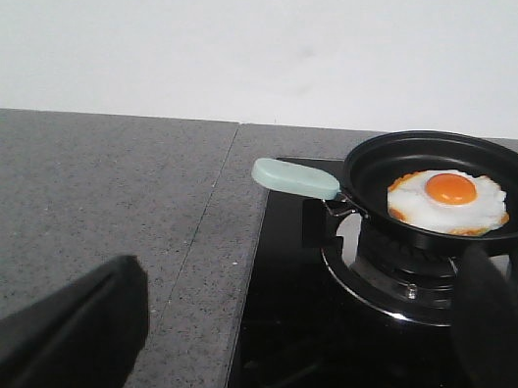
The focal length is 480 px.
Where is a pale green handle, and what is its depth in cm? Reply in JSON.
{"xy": [277, 174], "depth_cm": 32.1}
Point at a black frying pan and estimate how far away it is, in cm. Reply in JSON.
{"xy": [386, 157], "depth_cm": 45.2}
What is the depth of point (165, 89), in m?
0.647
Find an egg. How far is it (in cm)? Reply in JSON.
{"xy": [442, 201], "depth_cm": 37.9}
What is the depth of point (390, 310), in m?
0.367
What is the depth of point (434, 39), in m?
0.600
